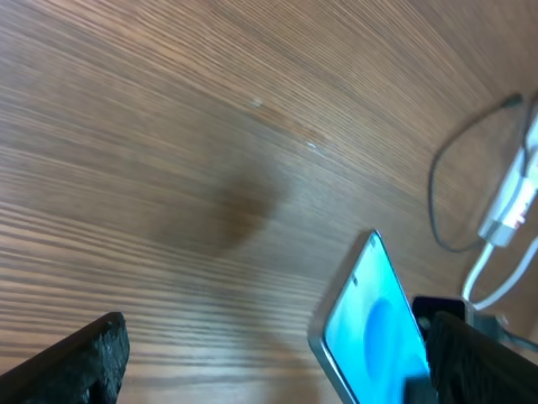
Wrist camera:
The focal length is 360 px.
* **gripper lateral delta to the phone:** Right by 4 centimeters.
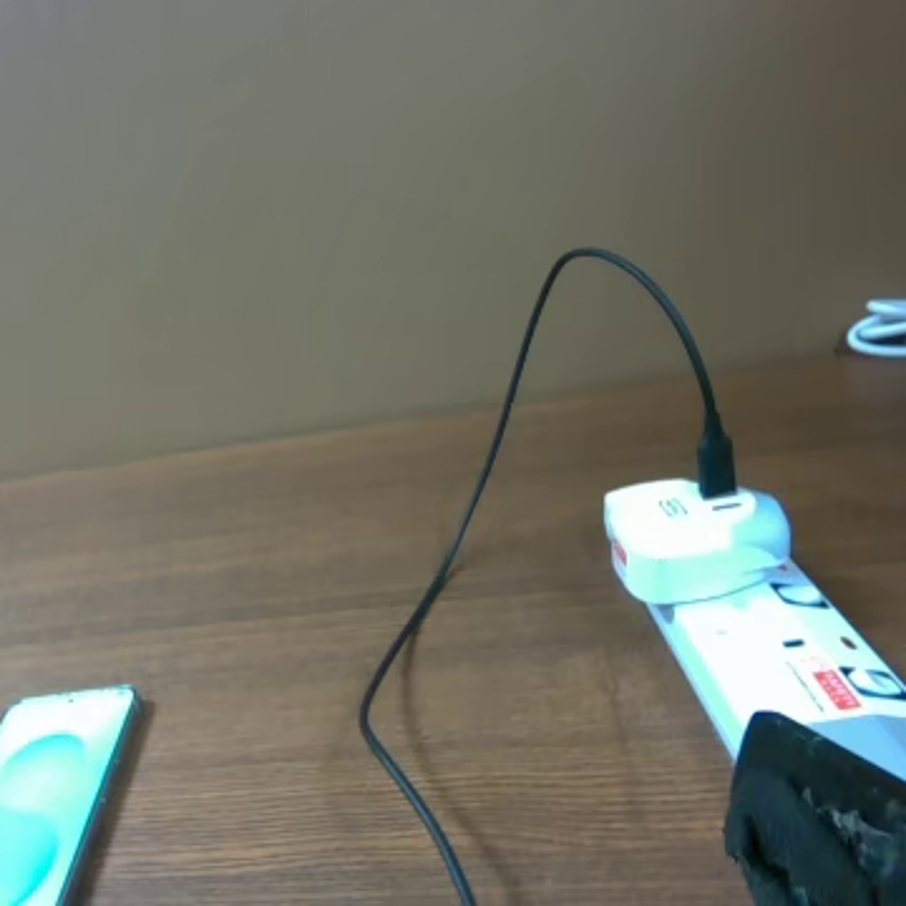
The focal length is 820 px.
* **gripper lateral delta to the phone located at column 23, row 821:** Left by 13 centimeters.
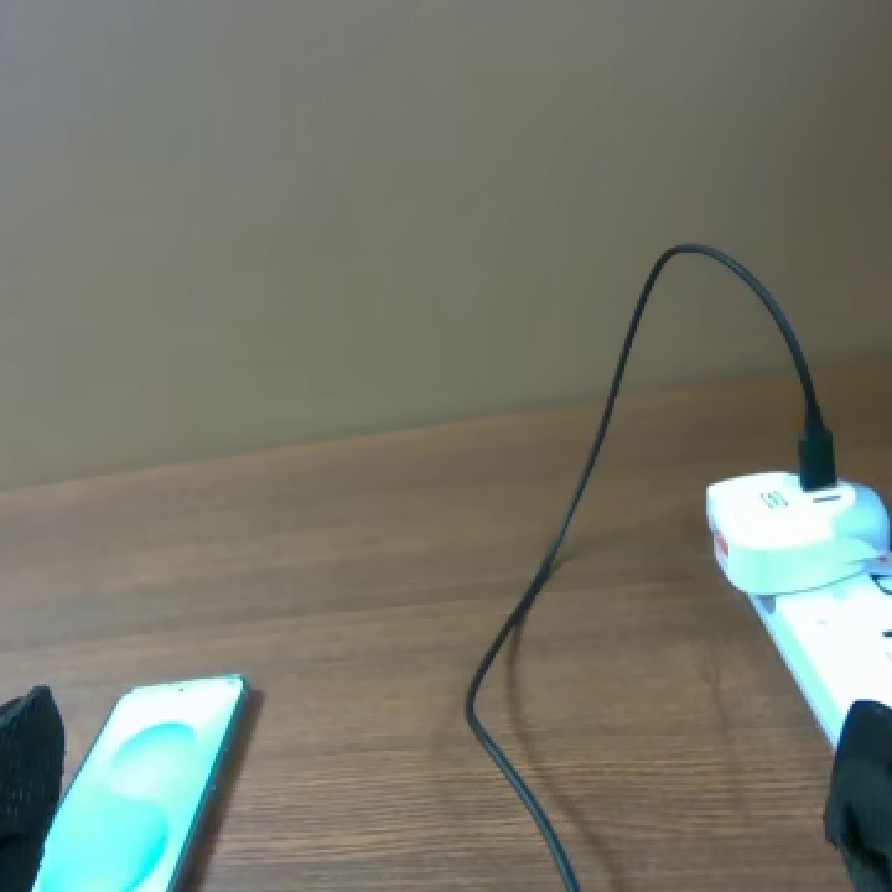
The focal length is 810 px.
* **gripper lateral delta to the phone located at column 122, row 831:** Left by 13 centimeters.
